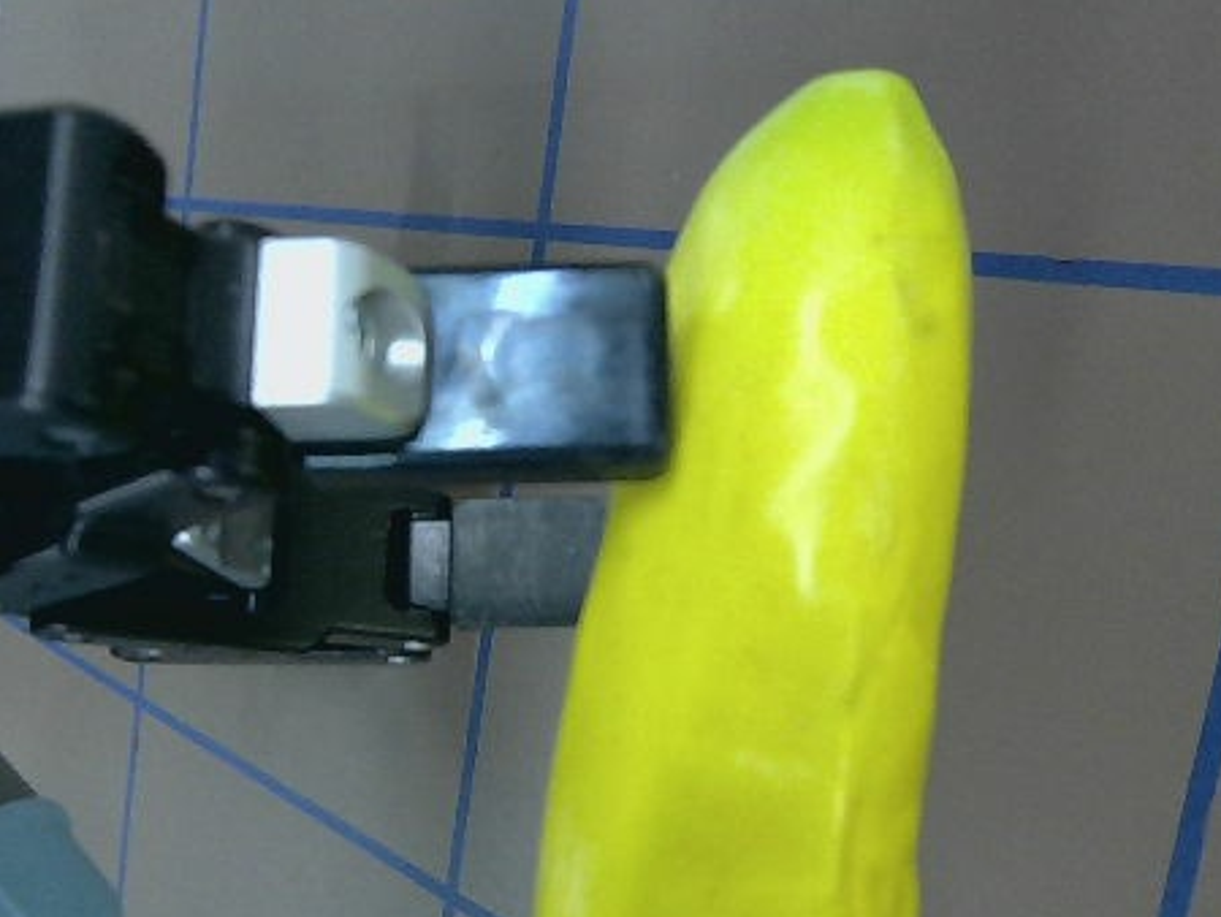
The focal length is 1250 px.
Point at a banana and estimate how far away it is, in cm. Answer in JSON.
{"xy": [728, 853], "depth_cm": 12.4}
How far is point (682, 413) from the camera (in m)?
0.133
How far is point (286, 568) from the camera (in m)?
0.208
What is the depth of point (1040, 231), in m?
0.513
